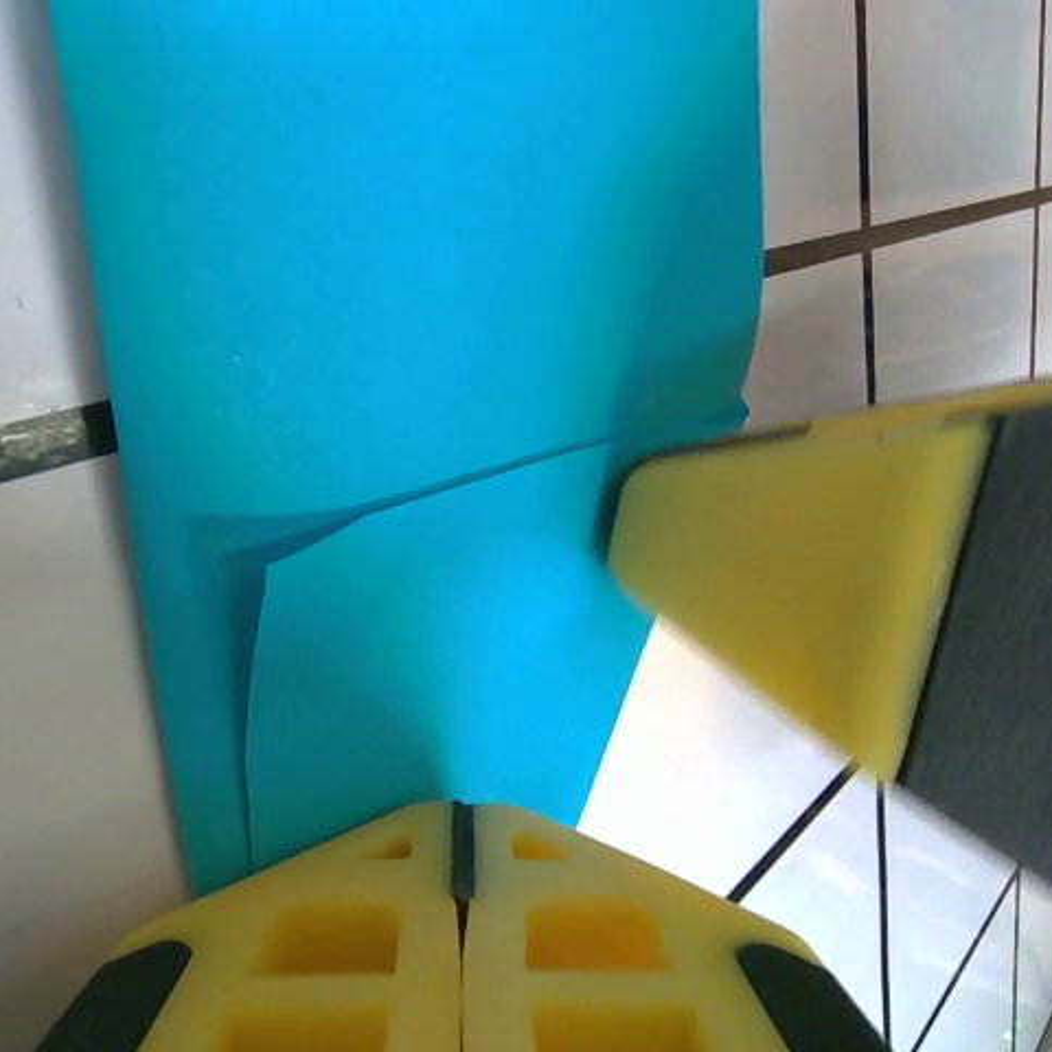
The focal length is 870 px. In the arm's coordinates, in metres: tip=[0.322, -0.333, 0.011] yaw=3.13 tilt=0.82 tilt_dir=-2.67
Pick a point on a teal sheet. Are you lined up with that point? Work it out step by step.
Teal sheet: pixel (417, 250)
Going straight down, the gripper lands at: (438, 834)
Offset right in the image ≈ -0.005 m
Offset up in the image ≈ 0.062 m
Image right, in the arm's axes = (cos(yaw), sin(yaw)) = (cos(3.13), sin(3.13)) = (-1.000, 0.012)
Image up, in the arm's axes = (-sin(yaw), cos(yaw)) = (-0.012, -1.000)
Move = offset right × image right + offset up × image up = -0.005 × (-1.000, 0.012) + 0.062 × (-0.012, -1.000) = (0.004, -0.062) m
Goal = tip + move = (0.322, -0.333) + (0.004, -0.062) = (0.326, -0.395) m
Length of the move = √(0.004² + (-0.062)²) = 0.062 m
Lined up (within 0.02 m)? 0.062 ≥ 0.02, so no
